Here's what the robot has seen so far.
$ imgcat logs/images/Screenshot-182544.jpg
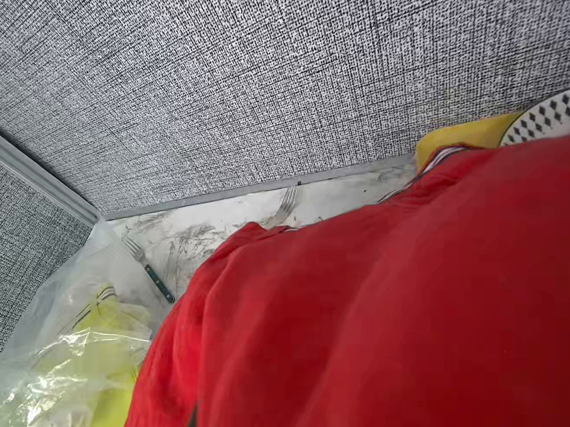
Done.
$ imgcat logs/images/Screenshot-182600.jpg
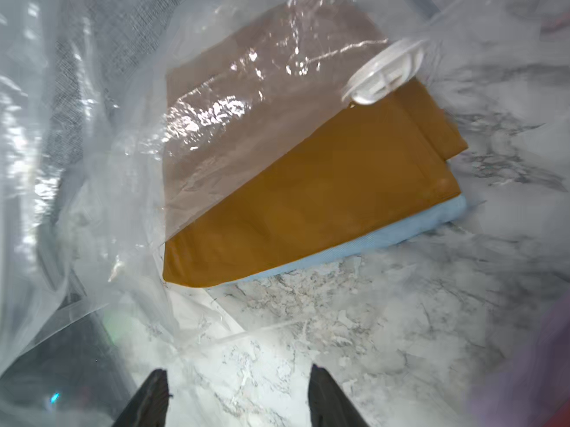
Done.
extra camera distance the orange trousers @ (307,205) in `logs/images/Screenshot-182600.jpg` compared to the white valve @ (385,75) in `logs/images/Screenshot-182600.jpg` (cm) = 9.6
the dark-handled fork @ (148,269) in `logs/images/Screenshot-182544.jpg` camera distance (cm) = 56.0
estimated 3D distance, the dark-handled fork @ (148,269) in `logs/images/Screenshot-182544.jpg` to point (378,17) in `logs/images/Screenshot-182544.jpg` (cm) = 53.4
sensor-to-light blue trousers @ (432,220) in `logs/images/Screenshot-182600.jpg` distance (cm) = 26.0
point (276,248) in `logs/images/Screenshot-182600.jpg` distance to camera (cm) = 27.4
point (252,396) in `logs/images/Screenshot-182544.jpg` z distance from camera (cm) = 6.7
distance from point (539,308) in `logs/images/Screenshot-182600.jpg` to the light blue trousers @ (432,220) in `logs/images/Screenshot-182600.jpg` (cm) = 8.8
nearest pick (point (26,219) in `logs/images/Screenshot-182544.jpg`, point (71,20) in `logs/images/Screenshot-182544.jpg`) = point (71,20) in `logs/images/Screenshot-182544.jpg`
